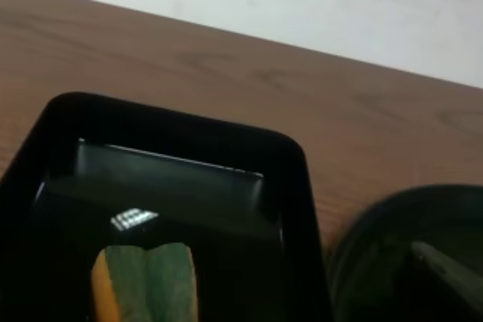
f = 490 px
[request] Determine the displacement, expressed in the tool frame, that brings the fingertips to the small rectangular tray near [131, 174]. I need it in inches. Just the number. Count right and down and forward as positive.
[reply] [-1.8, 5.3, 8.6]
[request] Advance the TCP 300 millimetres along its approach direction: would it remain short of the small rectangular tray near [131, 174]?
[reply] nope
